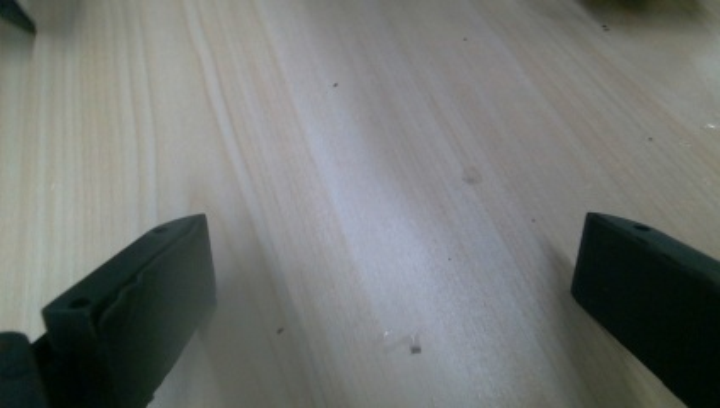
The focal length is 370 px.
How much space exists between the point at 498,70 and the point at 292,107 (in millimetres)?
74

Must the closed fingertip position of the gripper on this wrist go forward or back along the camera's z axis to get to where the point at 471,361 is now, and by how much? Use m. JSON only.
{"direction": "back", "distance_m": 0.024}

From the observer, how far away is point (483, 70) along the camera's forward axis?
131mm

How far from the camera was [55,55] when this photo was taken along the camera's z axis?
0.14m

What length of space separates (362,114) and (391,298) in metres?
0.06

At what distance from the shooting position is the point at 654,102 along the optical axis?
0.12 metres

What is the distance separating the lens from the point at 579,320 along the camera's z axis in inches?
3.62

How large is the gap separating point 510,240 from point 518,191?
16 mm

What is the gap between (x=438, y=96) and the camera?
12.6cm

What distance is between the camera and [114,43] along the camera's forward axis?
0.14 metres

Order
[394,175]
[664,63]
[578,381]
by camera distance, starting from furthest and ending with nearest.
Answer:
[664,63]
[394,175]
[578,381]

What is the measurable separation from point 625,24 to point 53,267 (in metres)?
0.21

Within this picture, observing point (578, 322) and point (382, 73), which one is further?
point (382, 73)

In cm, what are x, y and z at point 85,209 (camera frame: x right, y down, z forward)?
(-8.0, 0.2, 10.7)

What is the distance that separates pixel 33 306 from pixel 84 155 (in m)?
0.05

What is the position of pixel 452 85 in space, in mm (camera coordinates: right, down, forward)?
(33, -41, 128)

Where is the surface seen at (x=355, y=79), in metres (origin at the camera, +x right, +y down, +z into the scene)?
(-0.001, -0.044, 0.130)

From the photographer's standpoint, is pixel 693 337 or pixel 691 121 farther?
pixel 691 121

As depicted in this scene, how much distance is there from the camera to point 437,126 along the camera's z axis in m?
0.12

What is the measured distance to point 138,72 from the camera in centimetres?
13.3

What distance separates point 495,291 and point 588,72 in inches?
3.58

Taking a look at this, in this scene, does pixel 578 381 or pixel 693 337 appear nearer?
pixel 693 337

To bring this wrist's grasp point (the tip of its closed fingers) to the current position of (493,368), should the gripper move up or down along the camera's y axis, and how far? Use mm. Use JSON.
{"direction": "down", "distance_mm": 31}

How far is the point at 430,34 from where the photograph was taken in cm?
14.0

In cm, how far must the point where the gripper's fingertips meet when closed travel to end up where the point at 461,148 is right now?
3.5

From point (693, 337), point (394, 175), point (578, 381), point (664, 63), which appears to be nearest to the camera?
point (693, 337)

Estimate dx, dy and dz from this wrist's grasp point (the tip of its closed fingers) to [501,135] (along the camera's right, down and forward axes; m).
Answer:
(0.037, -0.031, 0.006)
